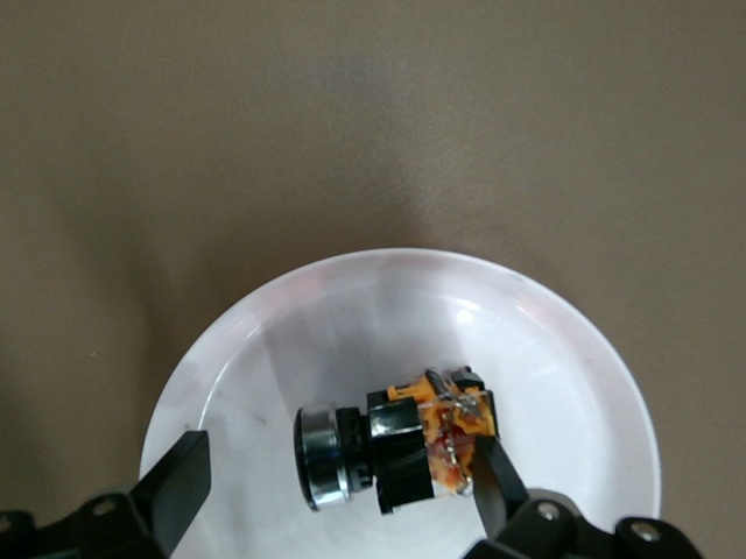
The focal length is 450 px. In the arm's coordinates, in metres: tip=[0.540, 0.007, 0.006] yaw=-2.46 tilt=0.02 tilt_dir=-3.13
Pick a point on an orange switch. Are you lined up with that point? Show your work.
Orange switch: pixel (426, 448)
Spot straight below the gripper: (346, 445)
Error right in the image ~ 0.026 m
Error up in the image ~ 0.008 m
Image right, in the arm's axes = (cos(yaw), sin(yaw)) = (cos(-2.46), sin(-2.46)) = (-0.777, -0.630)
Image up, in the arm's axes = (-sin(yaw), cos(yaw)) = (0.630, -0.777)
Move = error right * image right + error up * image up = 0.026 * (-0.777, -0.630) + 0.008 * (0.630, -0.777) = (-0.015, -0.023) m
New position = tip + move = (0.540, 0.007) + (-0.015, -0.023) = (0.525, -0.016) m
Length of the move = sqrt((-0.015)**2 + (-0.023)**2) = 0.027 m
Lined up (within 0.02 m)? 0.027 >= 0.02, so no
